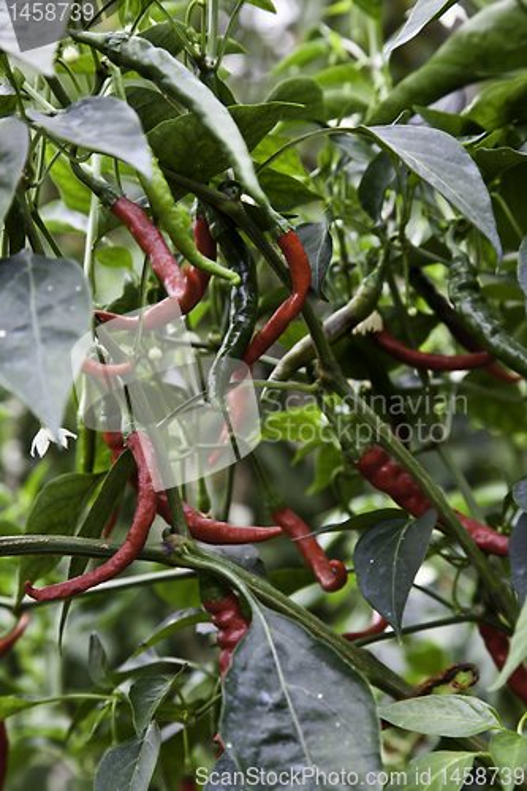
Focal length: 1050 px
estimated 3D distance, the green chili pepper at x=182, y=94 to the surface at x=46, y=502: 9.0 in.
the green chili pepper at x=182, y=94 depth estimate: 16.1 in.
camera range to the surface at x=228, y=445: 22.0 in.
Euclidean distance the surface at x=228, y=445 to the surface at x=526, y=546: 6.4 in.
